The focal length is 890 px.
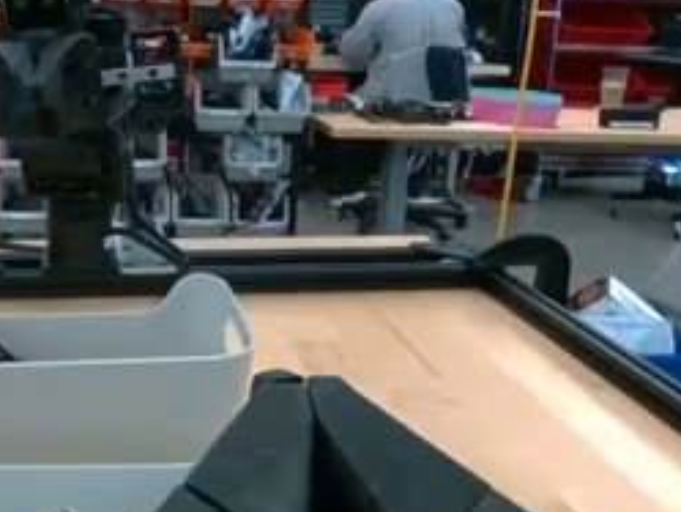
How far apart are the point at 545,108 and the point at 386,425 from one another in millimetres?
2568

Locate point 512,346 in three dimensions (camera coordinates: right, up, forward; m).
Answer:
(0.129, -0.069, 0.702)

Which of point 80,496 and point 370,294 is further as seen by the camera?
point 370,294

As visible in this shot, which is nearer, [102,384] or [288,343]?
[102,384]

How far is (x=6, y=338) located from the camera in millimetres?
520

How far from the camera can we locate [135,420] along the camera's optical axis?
428 mm

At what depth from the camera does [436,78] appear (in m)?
2.512

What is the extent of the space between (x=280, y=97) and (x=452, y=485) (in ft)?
7.475

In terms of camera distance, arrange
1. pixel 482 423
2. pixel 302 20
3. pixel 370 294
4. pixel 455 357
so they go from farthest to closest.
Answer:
pixel 302 20
pixel 370 294
pixel 455 357
pixel 482 423

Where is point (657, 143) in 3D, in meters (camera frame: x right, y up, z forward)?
(0.849, 0.305, 2.544)

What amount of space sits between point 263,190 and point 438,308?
5.251 ft

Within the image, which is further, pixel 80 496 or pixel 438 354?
pixel 438 354

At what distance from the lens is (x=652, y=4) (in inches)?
141.90

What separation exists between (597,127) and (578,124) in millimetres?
52

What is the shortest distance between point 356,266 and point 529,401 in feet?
0.823

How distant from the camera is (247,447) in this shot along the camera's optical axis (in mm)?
82

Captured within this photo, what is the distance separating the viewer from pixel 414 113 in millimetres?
2504

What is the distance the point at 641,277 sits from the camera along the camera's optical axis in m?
3.347

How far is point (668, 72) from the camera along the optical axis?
311.0 centimetres

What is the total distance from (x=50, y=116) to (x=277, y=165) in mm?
1694

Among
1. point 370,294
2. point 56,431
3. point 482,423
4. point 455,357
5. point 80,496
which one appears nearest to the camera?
point 80,496

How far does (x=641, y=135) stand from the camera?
254.7 centimetres

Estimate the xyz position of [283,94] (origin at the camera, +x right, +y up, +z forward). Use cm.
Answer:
(-15.5, 41.9, 229.9)
